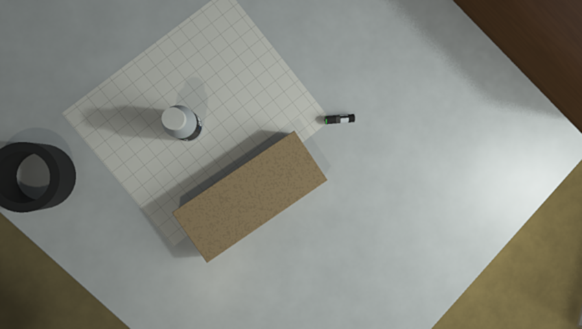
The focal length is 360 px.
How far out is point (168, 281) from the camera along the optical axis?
0.595 meters

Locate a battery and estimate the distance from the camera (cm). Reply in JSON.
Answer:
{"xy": [339, 118], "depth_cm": 60.5}

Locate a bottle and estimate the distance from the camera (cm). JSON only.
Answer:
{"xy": [182, 123], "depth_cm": 49.2}

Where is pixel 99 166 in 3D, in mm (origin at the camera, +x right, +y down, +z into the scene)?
(-308, 4, 587)

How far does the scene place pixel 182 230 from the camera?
1.958ft

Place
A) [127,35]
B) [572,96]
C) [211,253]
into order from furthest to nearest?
[572,96] > [127,35] > [211,253]

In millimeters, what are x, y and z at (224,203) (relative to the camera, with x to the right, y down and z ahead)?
(-102, 59, 556)

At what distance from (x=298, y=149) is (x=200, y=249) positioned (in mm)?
214

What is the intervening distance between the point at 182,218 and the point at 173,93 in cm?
20.5

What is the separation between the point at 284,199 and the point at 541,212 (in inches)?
48.51

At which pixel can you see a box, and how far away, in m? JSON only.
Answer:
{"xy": [250, 196], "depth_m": 0.559}

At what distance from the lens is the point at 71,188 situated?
57.7 centimetres

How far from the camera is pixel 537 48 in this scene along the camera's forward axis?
654 millimetres

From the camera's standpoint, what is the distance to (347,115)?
23.94 inches

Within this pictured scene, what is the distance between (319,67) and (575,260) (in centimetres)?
136.4

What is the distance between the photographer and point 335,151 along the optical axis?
619 millimetres

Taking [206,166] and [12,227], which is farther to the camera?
[12,227]

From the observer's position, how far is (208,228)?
554mm

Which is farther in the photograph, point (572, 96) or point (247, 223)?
point (572, 96)

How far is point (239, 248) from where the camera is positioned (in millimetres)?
605
